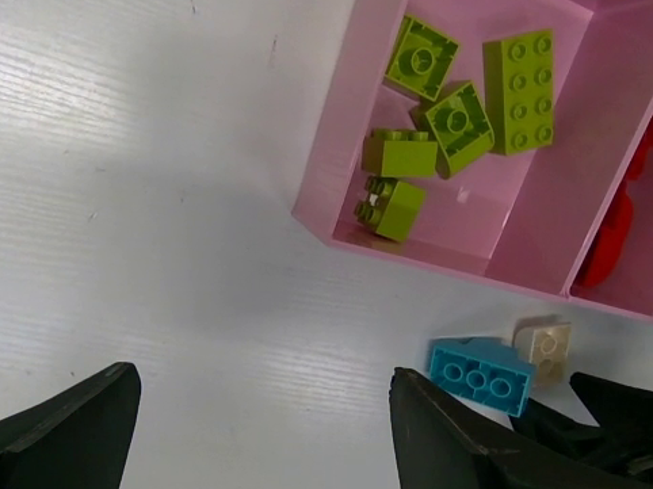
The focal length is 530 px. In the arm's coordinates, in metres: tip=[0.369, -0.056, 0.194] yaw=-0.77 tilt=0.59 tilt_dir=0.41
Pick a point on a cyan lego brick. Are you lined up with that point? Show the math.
Cyan lego brick: pixel (482, 370)
Going straight down, the gripper lands at: (195, 247)
Gap right in the picture ~ 0.181 m
Gap up in the picture ~ -0.085 m
Picture right, in the arm's axes = (cos(yaw), sin(yaw)) = (cos(-0.77), sin(-0.77)) = (0.718, -0.696)
Picture up, in the arm's axes = (-sin(yaw), cos(yaw)) = (0.696, 0.718)
Move = gap right * picture right + gap up * picture up = 0.181 * (0.718, -0.696) + (-0.085) * (0.696, 0.718) = (0.071, -0.187) m
Target = tip + move = (0.369, -0.056) + (0.071, -0.187) = (0.440, -0.243) m
Distance to move = sqrt(0.071**2 + (-0.187)**2) = 0.200 m
Lined up (within 0.02 m)? 0.200 >= 0.02, so no
